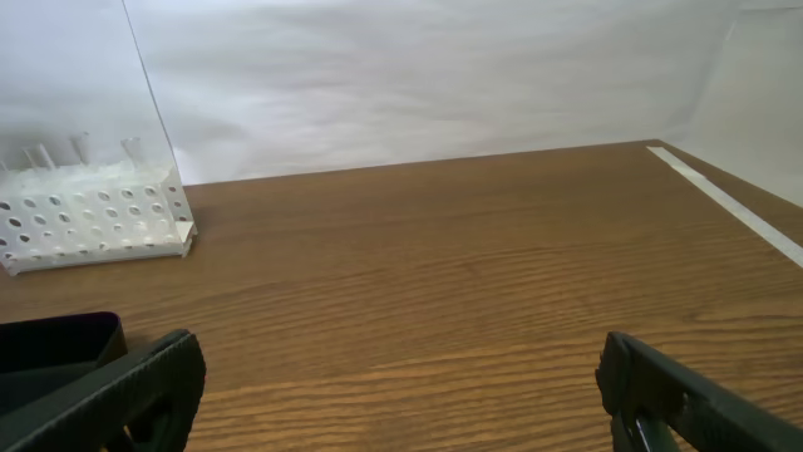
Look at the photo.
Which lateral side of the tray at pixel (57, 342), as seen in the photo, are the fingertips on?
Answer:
right
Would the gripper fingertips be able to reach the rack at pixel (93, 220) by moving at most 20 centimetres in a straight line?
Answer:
no
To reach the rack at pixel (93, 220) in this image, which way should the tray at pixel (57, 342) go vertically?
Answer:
up
